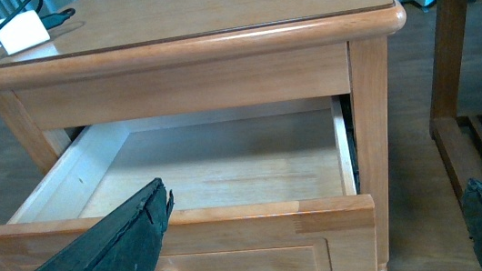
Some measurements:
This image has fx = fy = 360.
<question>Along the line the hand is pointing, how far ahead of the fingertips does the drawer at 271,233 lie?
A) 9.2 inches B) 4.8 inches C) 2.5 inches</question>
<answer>B)</answer>
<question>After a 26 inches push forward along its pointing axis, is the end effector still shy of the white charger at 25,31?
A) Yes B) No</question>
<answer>B)</answer>
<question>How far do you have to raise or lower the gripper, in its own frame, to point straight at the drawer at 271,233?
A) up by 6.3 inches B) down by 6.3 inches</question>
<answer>B)</answer>
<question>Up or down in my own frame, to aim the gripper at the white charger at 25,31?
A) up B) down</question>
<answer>B)</answer>
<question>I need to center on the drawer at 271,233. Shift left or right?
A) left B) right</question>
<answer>A)</answer>
